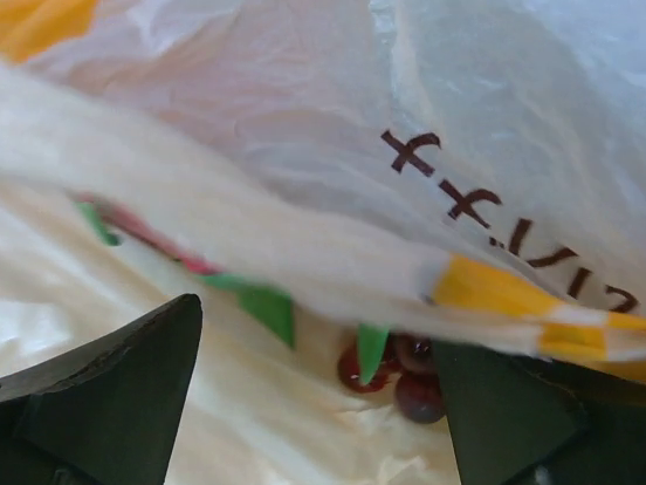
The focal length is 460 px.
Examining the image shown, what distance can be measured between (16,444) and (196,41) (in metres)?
0.15

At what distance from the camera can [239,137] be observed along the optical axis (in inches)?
6.87

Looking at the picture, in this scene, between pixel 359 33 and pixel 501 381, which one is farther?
pixel 359 33

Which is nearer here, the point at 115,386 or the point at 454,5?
the point at 115,386

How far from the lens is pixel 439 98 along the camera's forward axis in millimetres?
169

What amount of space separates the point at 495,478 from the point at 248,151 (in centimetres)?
13.1

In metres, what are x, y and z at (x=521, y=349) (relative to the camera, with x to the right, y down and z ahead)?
(0.040, 0.022, 0.093)

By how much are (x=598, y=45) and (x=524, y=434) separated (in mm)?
147

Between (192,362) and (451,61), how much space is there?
137mm

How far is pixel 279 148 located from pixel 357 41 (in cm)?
5.0

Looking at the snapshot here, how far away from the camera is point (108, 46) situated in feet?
0.58

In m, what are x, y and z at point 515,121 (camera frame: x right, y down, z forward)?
(0.071, -0.044, 0.168)

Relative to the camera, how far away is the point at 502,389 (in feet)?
0.28

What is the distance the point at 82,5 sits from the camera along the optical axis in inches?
6.92

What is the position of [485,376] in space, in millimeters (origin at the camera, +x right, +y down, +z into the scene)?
(34, 28, 96)

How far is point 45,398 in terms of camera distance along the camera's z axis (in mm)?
70

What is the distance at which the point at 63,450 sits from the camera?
0.07 meters

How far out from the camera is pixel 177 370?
0.13 metres

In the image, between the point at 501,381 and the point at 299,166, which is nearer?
the point at 501,381

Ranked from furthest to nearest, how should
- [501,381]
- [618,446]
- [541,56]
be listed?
[541,56], [501,381], [618,446]

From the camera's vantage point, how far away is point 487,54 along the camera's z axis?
16.7cm

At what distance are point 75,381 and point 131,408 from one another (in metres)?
0.02

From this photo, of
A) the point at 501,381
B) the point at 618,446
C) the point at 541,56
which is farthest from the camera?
the point at 541,56
